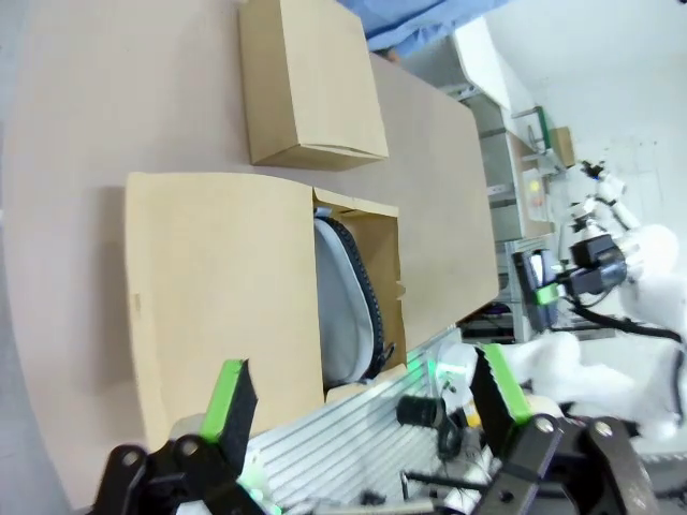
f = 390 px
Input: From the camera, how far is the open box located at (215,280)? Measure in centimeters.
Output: 33.2 cm
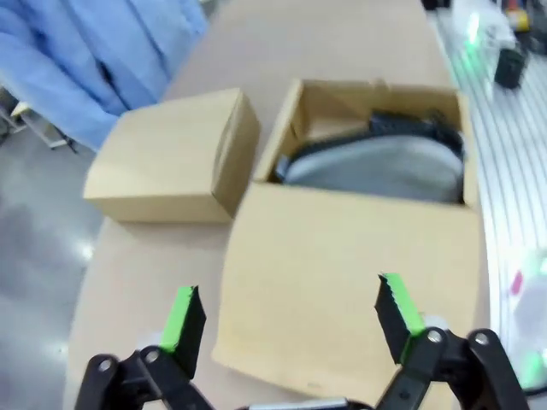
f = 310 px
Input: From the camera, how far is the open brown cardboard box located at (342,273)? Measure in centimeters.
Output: 27.3 cm
